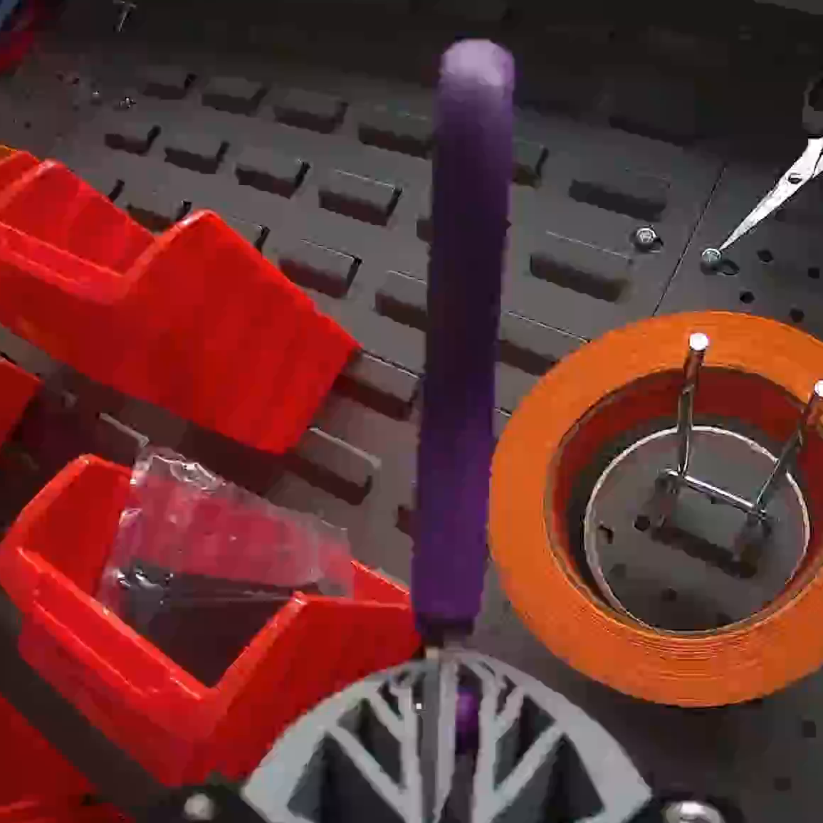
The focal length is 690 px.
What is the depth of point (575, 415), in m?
0.207
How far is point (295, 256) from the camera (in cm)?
41.1
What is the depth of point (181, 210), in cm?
45.3
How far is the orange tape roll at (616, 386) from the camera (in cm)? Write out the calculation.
Actual size ≈ 11.3 cm
Opposite edges: (700, 312), (700, 706)
Size in the image = 706 − 312 = 394 px
Distance from the camera = focal length × actual size ÷ size in the image = 690 × 11.3 ÷ 394 = 19.8 cm
